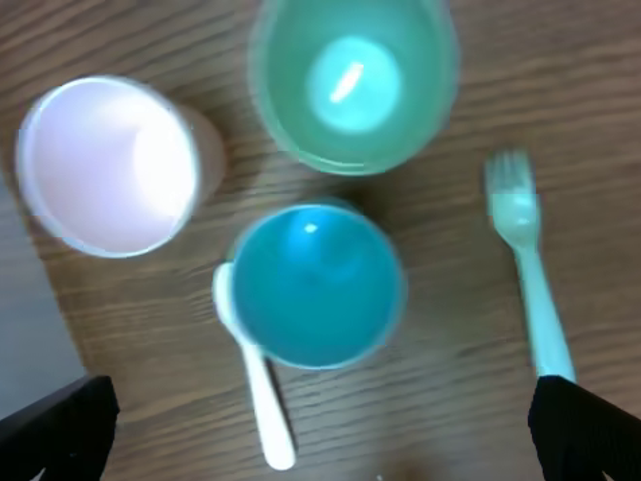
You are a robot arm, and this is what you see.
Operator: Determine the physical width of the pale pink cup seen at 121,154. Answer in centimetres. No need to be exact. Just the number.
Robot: 8
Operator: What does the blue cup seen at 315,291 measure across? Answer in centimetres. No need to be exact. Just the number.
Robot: 7
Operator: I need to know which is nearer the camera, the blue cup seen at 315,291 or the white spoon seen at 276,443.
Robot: blue cup
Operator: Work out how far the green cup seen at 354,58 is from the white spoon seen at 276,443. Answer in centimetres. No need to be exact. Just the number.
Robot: 25
